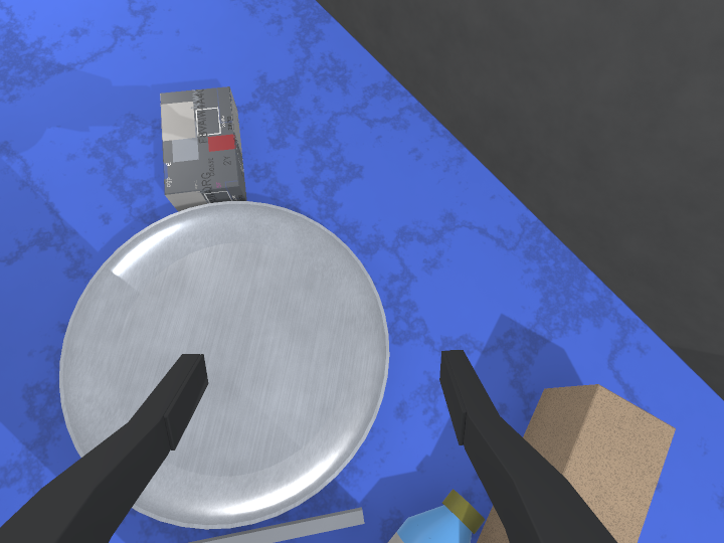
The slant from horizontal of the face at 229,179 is 0 degrees.
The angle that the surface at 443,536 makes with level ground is 34 degrees.
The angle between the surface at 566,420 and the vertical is 0 degrees.
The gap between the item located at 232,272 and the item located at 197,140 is 0.006 m.
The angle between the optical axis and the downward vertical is 17 degrees.
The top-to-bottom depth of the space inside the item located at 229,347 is 0.020 m.
